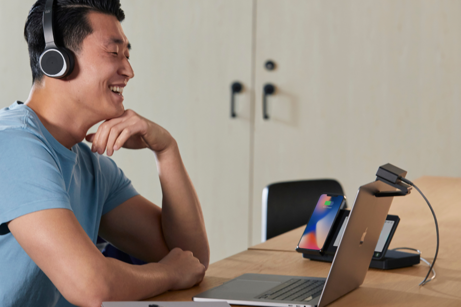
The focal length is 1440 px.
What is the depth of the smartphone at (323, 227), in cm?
302.0
